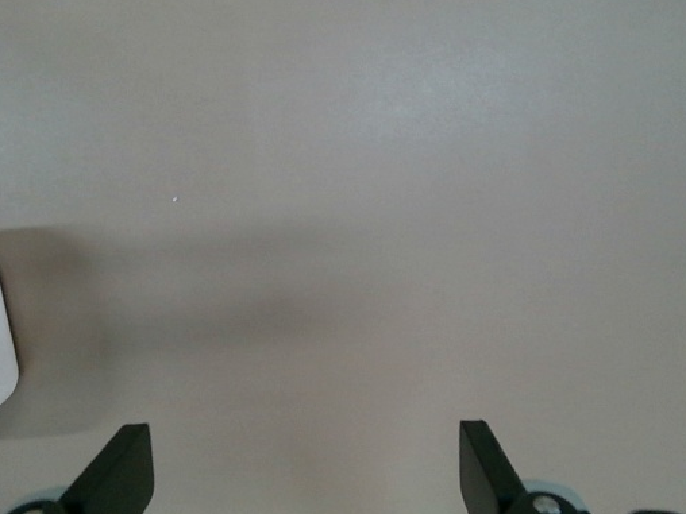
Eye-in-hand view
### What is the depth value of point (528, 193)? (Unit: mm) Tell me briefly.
Maybe 595 millimetres.

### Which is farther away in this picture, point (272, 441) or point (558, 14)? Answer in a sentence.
The farther one is point (272, 441).

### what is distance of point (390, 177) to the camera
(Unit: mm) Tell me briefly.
Roughly 592 millimetres.

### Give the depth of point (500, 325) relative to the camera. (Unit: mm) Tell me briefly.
Maybe 628 millimetres.

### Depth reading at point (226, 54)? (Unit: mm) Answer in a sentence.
Point (226, 54) sits about 566 millimetres away.

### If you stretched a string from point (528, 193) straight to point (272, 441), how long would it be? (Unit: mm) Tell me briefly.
About 434 millimetres, straight-line.

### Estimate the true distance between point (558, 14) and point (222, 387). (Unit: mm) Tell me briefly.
Just about 578 millimetres.

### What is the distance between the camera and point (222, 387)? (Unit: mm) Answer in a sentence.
Point (222, 387) sits about 648 millimetres away.

